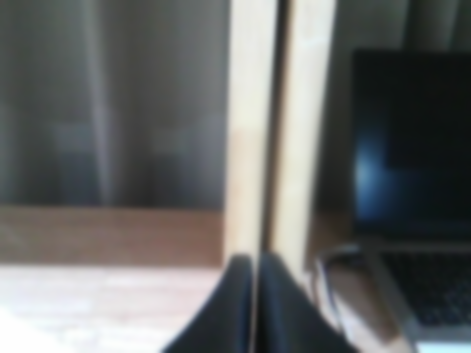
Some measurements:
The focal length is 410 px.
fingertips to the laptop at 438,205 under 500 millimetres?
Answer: yes
